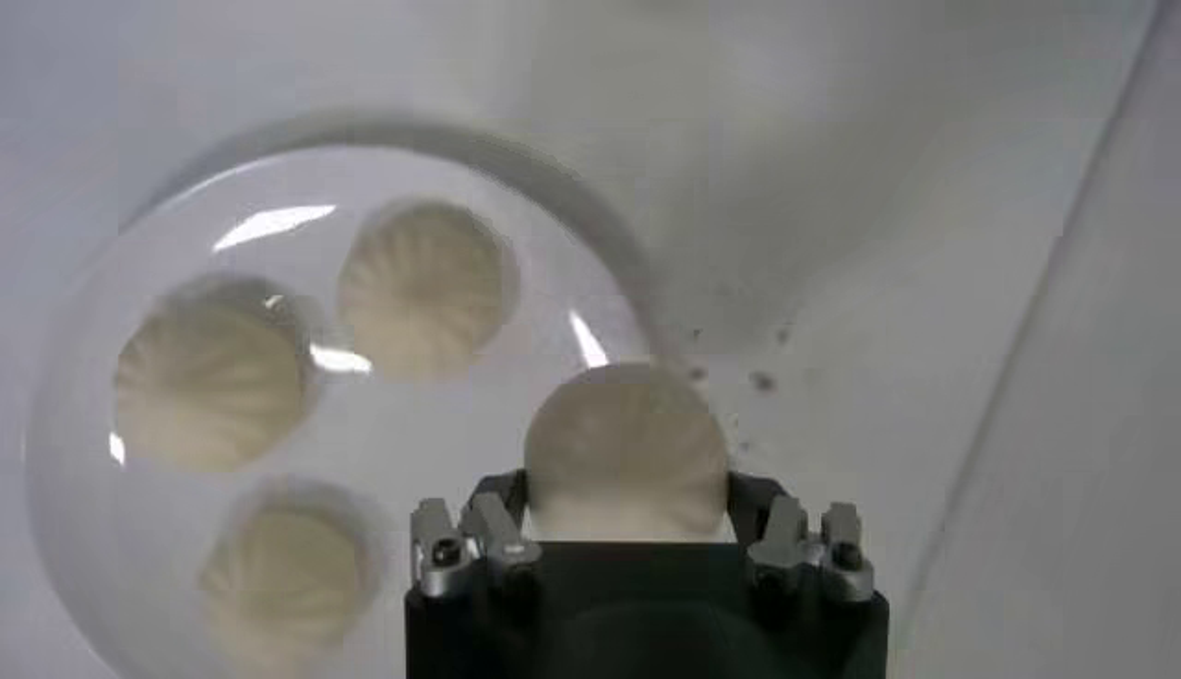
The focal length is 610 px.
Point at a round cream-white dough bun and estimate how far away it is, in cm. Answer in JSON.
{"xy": [624, 441], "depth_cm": 22.1}
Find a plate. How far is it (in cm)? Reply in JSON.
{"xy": [395, 443], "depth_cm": 34.2}
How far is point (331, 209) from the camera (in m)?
0.311
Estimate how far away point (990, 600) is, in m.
0.386
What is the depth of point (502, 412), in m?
0.347
